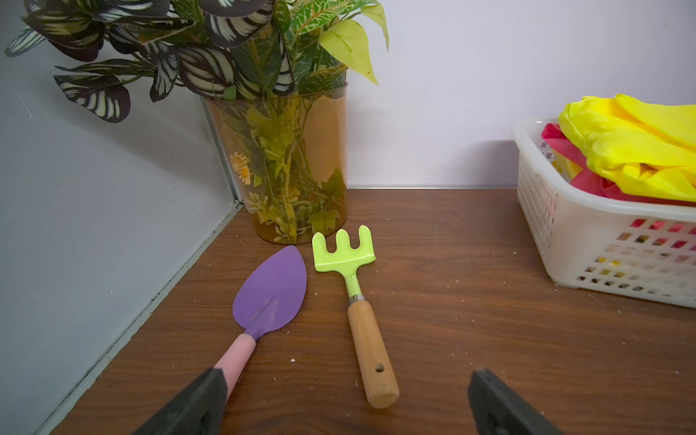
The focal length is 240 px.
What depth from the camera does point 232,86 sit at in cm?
21.3

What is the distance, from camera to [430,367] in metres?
0.199

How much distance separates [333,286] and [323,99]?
0.614 feet

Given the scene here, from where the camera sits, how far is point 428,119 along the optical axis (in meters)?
0.419

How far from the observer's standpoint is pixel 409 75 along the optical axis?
38.8 centimetres

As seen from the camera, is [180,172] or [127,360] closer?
[127,360]

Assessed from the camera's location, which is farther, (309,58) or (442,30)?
(442,30)

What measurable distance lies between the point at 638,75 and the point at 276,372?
60.0cm

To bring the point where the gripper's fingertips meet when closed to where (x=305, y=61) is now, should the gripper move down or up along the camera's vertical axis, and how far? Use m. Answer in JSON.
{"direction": "up", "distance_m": 0.191}

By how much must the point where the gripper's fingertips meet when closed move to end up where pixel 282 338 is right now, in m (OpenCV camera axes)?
(-0.061, 0.042, 0.132)

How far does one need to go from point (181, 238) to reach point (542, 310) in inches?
17.73

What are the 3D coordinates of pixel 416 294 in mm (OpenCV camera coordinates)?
(72, 62, 257)

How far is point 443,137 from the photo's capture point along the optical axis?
432 mm

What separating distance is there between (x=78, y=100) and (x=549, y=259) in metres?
0.465

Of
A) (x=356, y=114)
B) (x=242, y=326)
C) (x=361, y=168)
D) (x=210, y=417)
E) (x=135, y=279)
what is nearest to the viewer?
(x=210, y=417)

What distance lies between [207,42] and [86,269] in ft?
0.787

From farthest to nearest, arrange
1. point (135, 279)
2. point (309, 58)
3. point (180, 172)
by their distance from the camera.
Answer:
point (180, 172) → point (135, 279) → point (309, 58)

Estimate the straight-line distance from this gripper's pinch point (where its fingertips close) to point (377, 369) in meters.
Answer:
0.099

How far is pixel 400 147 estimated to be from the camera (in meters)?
0.449

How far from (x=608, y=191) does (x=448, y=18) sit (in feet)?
0.961

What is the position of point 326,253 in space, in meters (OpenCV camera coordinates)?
(-0.026, 0.024, 0.292)

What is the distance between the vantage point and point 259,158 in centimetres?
27.9

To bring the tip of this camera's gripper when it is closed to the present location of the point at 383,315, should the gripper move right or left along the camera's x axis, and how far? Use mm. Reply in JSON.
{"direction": "right", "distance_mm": 34}

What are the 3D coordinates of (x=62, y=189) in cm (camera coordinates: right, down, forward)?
(-26.5, -3.8, 22.6)

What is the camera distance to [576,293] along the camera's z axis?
246 mm

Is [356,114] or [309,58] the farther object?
[356,114]

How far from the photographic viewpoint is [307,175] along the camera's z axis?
30.0 cm
